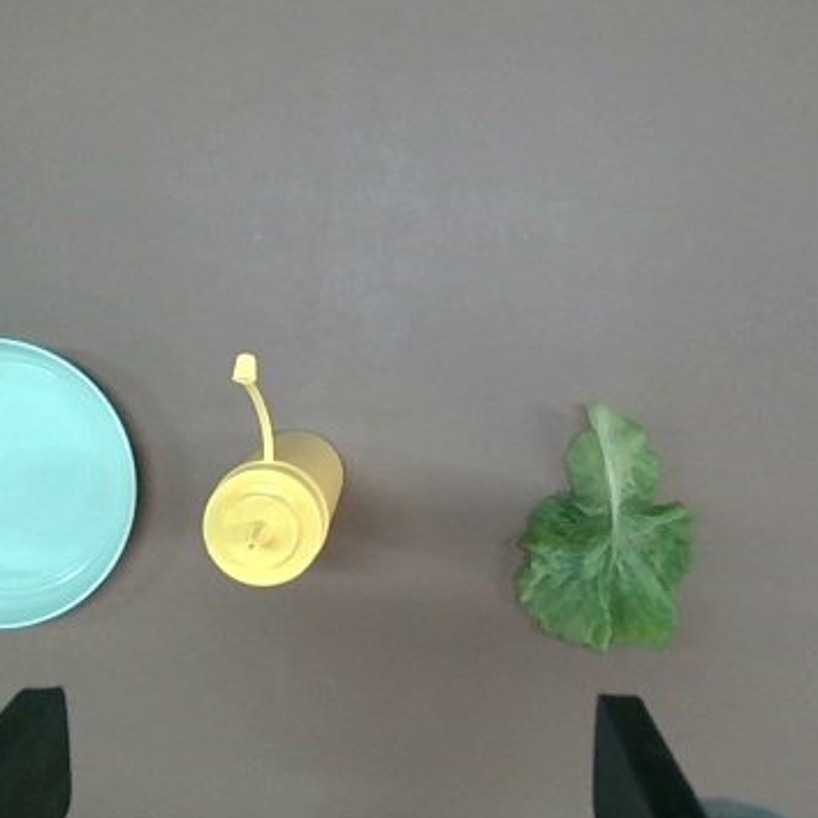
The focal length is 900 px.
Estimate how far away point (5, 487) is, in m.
0.619
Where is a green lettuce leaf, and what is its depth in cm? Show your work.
Pixel: (608, 550)
Endpoints: (586, 645), (632, 423)
Apparent span = √((632 - 586)² + (645 - 423)²) = 227 px
Real span ≈ 15.6 cm
Distance = focal length × real span / apparent span = 900 × 15.6 / 227 = 61.9 cm
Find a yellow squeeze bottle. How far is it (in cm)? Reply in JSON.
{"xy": [267, 515], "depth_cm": 45.3}
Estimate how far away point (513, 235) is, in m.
0.608
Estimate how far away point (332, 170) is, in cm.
60.8
